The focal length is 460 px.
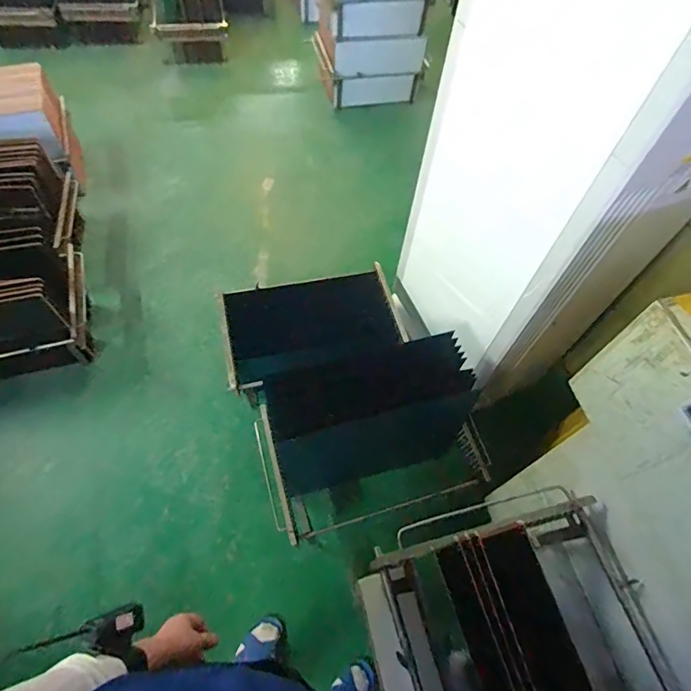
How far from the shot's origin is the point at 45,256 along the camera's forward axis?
1.698m

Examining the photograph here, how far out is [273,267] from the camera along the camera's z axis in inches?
79.52

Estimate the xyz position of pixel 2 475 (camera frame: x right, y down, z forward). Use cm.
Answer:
(-108.2, 41.0, 144.7)

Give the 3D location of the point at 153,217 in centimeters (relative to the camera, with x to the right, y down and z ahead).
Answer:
(-86.1, -57.3, 205.9)

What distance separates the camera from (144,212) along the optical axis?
6.845ft

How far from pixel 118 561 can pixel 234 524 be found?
1.086 ft

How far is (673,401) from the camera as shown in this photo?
2.121 feet

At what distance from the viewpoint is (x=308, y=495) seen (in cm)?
150.1

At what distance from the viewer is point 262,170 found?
7.726 feet

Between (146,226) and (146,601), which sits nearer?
(146,601)

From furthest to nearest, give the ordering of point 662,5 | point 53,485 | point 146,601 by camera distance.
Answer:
point 53,485, point 146,601, point 662,5

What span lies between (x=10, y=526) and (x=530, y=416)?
174.1cm

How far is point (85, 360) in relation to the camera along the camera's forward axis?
5.456 ft

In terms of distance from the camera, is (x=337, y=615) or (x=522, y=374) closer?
(x=337, y=615)

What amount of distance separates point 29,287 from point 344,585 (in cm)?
131.1

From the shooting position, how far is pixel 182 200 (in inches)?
82.10

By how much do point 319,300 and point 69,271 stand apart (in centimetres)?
90.3

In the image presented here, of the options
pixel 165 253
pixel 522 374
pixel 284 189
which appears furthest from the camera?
pixel 284 189

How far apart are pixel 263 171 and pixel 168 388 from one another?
4.156 ft

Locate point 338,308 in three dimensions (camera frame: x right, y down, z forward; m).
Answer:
(-0.025, -0.126, 1.570)

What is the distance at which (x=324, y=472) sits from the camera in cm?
152.1

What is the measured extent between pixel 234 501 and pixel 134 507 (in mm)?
308

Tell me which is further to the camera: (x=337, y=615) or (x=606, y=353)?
(x=337, y=615)
